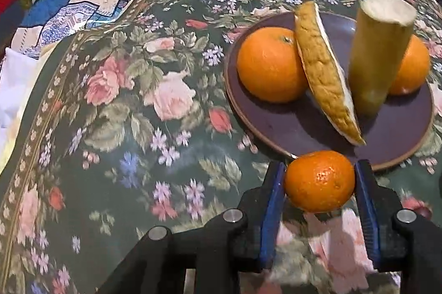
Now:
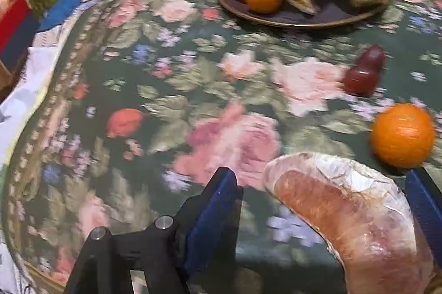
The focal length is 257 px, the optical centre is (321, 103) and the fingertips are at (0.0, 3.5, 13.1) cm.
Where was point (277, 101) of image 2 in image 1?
[318, 278]
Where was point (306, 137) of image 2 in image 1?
out of view
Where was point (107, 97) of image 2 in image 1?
[96, 234]
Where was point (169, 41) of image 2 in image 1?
[167, 155]
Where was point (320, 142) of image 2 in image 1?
out of view
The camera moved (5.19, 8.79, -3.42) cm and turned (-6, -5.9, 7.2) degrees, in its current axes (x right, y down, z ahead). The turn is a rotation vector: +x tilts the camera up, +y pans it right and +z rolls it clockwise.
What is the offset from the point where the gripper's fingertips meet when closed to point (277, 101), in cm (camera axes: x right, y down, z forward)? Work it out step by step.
In image 1: (318, 278)
Lens distortion: too large to triangulate
Estimated depth: about 16.5 cm
Right of the camera = (x - centre x) * depth / focal length = (277 - 321) * 16.5 / 257 = -2.8 cm
Down from the camera = (y - centre y) * depth / focal length = (101 - 103) * 16.5 / 257 = -0.1 cm
From the fingertips = (right, down, depth) - fingertips = (-2.8, -0.1, 16.5) - (0.0, 3.5, 13.1) = (-2.8, -3.6, 3.4) cm
Between the fingers? no
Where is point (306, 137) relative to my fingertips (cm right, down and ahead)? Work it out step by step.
In image 1: out of view, so can't triangulate
Estimated depth: about 14.9 cm
Right of the camera = (x - centre x) * depth / focal length = (306 - 321) * 14.9 / 257 = -0.9 cm
Down from the camera = (y - centre y) * depth / focal length = (137 - 103) * 14.9 / 257 = 2.0 cm
From the fingertips = (right, down, depth) - fingertips = (-0.9, 2.0, 14.9) - (0.0, 3.5, 13.1) = (-0.9, -1.5, 1.8) cm
Between the fingers? no
